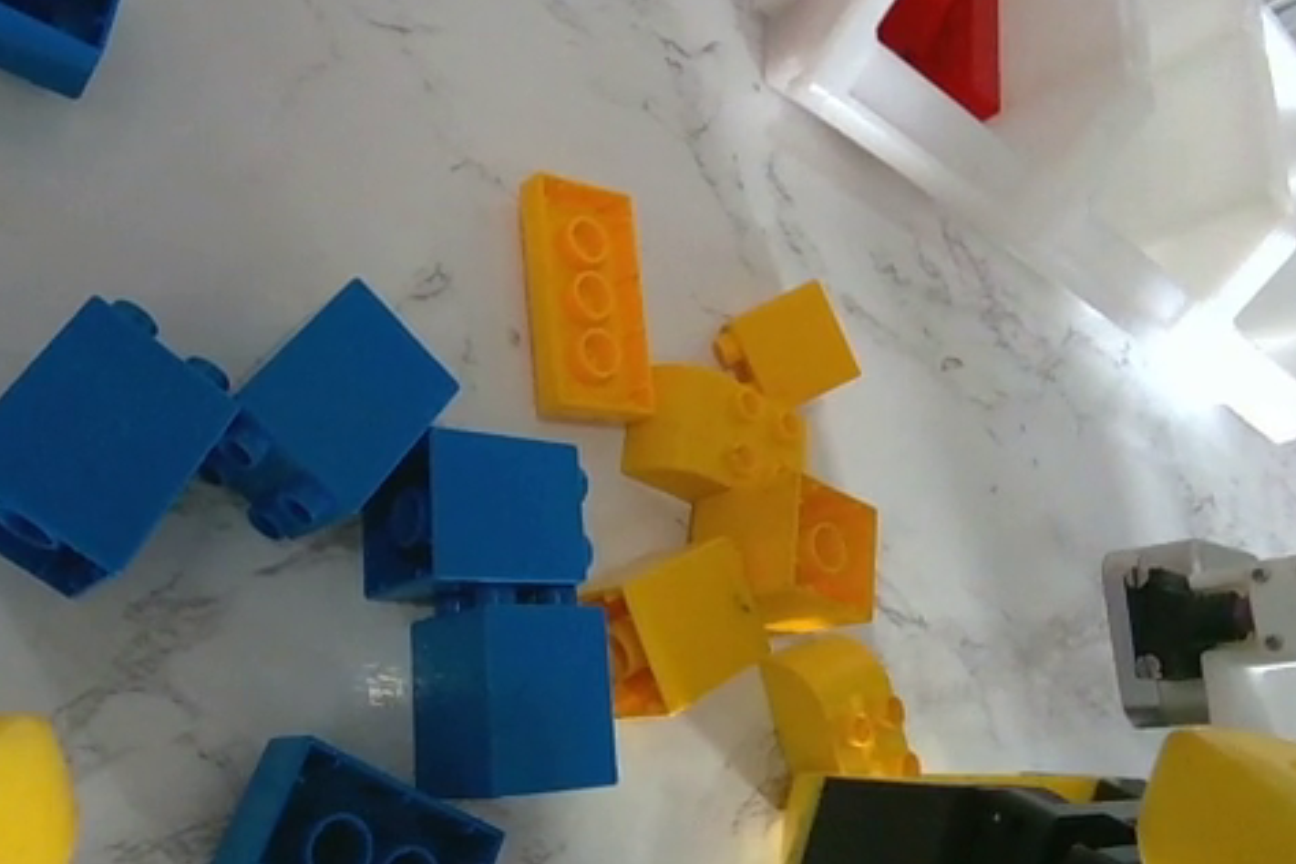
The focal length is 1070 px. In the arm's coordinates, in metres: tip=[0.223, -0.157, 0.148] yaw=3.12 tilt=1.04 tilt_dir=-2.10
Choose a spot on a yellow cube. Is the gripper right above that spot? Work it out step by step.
Yellow cube: at (682, 619)
Where the gripper would land: (129, 787)
Offset right in the picture ~ 0.109 m
Offset up in the picture ~ 0.040 m
Picture right, in the arm's axes = (cos(yaw), sin(yaw)) = (cos(3.12), sin(3.12)) = (-1.000, 0.022)
Picture up, in the arm's axes = (-sin(yaw), cos(yaw)) = (-0.022, -1.000)
Move = offset right * picture right + offset up * picture up = 0.109 * (-1.000, 0.022) + 0.040 * (-0.022, -1.000) = (-0.110, -0.038) m
Goal = tip + move = (0.223, -0.157) + (-0.110, -0.038) = (0.113, -0.195) m
Distance to move = sqrt((-0.110)**2 + (-0.038)**2) = 0.116 m
Lined up (within 0.02 m)? 0.116 >= 0.02, so no
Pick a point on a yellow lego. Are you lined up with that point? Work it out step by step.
Yellow lego: at (578, 228)
Where the gripper would land: (129, 787)
Offset right in the picture ~ 0.091 m
Offset up in the picture ~ 0.146 m
Picture right, in the arm's axes = (cos(yaw), sin(yaw)) = (cos(3.12), sin(3.12)) = (-1.000, 0.022)
Picture up, in the arm's axes = (-sin(yaw), cos(yaw)) = (-0.022, -1.000)
Move = offset right * picture right + offset up * picture up = 0.091 * (-1.000, 0.022) + 0.146 * (-0.022, -1.000) = (-0.094, -0.144) m
Goal = tip + move = (0.223, -0.157) + (-0.094, -0.144) = (0.129, -0.301) m
Distance to move = sqrt((-0.094)**2 + (-0.144)**2) = 0.172 m
Lined up (within 0.02 m)? 0.172 >= 0.02, so no
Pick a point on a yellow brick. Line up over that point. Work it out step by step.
Yellow brick: at (717, 436)
Where the gripper would land: (129, 787)
Offset right in the picture ~ 0.133 m
Offset up in the picture ~ 0.094 m
Picture right, in the arm's axes = (cos(yaw), sin(yaw)) = (cos(3.12), sin(3.12)) = (-1.000, 0.022)
Picture up, in the arm's axes = (-sin(yaw), cos(yaw)) = (-0.022, -1.000)
Move = offset right * picture right + offset up * picture up = 0.133 * (-1.000, 0.022) + 0.094 * (-0.022, -1.000) = (-0.135, -0.091) m
Goal = tip + move = (0.223, -0.157) + (-0.135, -0.091) = (0.088, -0.248) m
Distance to move = sqrt((-0.135)**2 + (-0.091)**2) = 0.163 m
Already lined up (within 0.02 m)? 0.163 >= 0.02, so no
